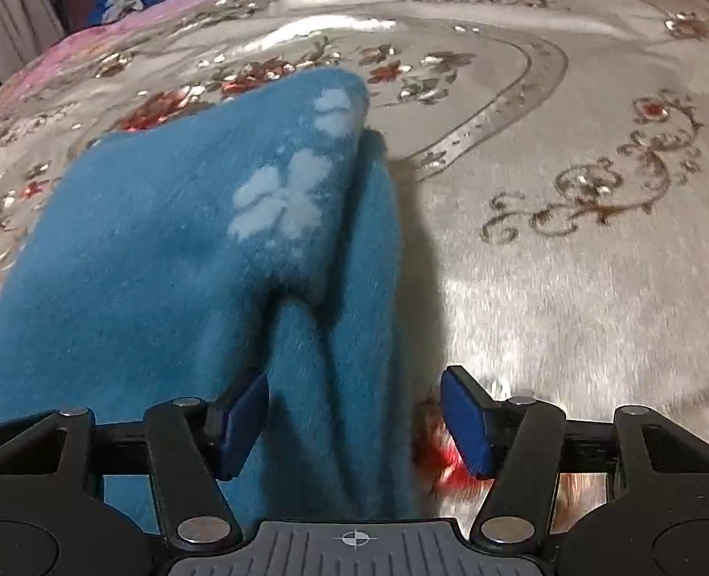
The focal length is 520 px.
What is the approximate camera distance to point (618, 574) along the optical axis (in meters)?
0.049

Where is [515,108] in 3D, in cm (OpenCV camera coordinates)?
(11.2, -12.4, 33.3)

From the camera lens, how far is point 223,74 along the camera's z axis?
538mm

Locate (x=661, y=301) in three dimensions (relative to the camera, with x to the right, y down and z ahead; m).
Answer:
(0.137, 0.008, 0.203)

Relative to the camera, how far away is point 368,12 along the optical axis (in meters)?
0.546

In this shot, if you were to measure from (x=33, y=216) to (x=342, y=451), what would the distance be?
0.451 meters

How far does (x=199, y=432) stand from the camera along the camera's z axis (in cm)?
9.1

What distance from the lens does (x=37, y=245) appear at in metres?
0.252

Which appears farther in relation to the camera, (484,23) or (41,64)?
(41,64)

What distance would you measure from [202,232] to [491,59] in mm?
315

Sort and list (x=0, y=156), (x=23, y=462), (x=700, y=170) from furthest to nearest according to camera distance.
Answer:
(x=0, y=156)
(x=700, y=170)
(x=23, y=462)

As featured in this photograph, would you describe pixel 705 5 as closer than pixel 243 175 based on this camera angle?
No

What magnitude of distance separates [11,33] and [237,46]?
2.046 metres

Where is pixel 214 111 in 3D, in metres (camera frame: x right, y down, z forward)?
(-0.083, -0.104, 0.288)

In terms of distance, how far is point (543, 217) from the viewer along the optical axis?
251 mm

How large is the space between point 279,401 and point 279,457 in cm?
2.0

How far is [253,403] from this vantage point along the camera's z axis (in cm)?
11.9

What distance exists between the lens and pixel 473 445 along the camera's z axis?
10.2 centimetres

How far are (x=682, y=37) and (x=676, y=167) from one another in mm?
225

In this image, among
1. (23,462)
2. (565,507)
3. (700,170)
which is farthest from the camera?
(700,170)

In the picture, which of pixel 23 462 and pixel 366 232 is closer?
pixel 23 462

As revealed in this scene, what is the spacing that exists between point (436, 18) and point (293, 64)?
0.162m

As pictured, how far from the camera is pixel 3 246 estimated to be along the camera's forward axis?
0.422m
